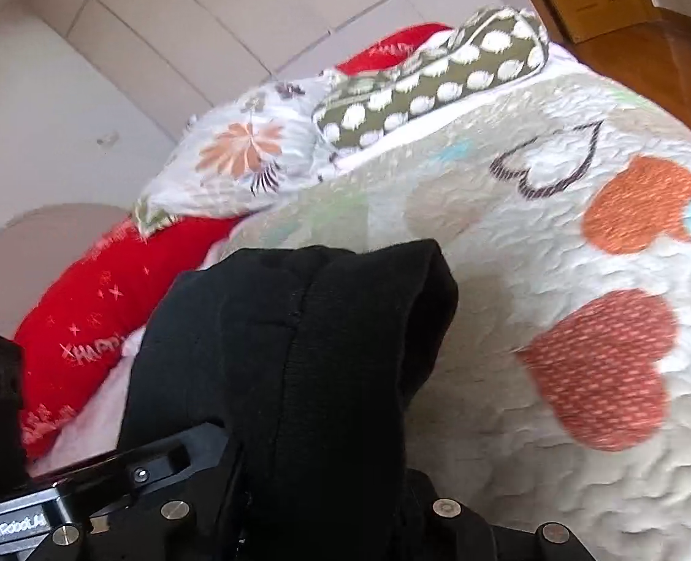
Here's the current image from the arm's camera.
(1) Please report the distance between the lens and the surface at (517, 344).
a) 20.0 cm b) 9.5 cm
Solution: a
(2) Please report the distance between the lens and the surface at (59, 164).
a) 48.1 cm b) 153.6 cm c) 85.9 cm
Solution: b
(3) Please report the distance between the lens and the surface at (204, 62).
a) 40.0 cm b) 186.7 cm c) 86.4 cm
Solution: b
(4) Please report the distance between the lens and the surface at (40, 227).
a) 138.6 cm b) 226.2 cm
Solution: a
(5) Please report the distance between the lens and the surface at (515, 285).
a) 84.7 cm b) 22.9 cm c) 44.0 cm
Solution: b
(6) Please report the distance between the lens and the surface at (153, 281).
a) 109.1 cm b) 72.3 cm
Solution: b
